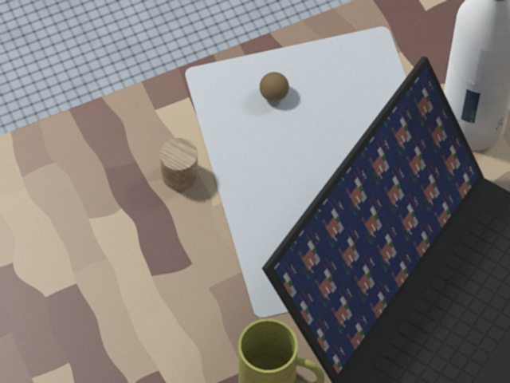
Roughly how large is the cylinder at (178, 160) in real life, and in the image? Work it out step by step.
Physical size: about 6.9 cm
Edges: (177, 138), (180, 190)
Size in the image = sqrt((180 - 177)^2 + (190 - 138)^2) = 52 px
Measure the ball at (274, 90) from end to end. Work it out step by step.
Physical size: about 3.9 cm
Edges: (274, 72), (274, 101)
Size in the image = 101 - 72 = 29 px
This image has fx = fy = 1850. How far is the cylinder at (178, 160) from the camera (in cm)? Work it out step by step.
Depth = focal length * physical size / size in the image = 1850 * 6.9 / 52 = 245.5 cm
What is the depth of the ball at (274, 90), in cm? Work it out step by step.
Depth = focal length * physical size / size in the image = 1850 * 3.9 / 29 = 248.8 cm
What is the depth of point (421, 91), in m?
2.28
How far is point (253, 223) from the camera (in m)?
2.39
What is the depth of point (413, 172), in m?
2.30
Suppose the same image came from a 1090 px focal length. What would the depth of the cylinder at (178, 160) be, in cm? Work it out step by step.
Depth = focal length * physical size / size in the image = 1090 * 6.9 / 52 = 144.6 cm
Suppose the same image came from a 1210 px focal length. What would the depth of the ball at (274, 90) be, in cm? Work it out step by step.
Depth = focal length * physical size / size in the image = 1210 * 3.9 / 29 = 162.7 cm
